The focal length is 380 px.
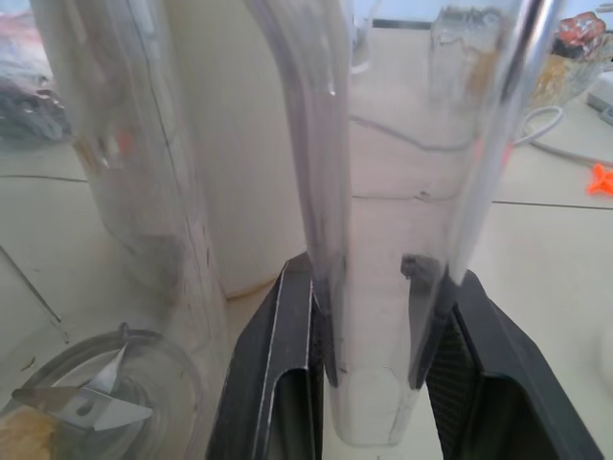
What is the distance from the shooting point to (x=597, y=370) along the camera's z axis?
165 millimetres

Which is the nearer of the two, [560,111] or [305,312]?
[305,312]

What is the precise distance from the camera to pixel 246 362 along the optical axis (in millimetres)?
60

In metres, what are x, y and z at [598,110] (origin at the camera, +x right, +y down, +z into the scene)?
(0.268, -0.109, 0.345)

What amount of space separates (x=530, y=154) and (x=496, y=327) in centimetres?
29.4

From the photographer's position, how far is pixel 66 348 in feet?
0.45

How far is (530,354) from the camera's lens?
2.42 inches

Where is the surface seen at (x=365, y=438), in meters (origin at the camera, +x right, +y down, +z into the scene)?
(0.016, 0.054, 0.098)

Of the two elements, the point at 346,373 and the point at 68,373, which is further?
the point at 68,373

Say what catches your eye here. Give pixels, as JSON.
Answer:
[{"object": "clear side handle", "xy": [383, 241]}, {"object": "small metal blade", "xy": [91, 403]}]

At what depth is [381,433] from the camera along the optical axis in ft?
0.31

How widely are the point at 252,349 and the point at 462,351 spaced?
3.4cm

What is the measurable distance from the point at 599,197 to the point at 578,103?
0.458 ft

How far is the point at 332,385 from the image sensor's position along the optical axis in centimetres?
8.1

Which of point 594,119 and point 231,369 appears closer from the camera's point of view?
point 231,369

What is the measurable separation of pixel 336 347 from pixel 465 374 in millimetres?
23

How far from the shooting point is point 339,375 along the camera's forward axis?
0.255 ft

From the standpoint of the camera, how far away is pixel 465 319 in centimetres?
6.5
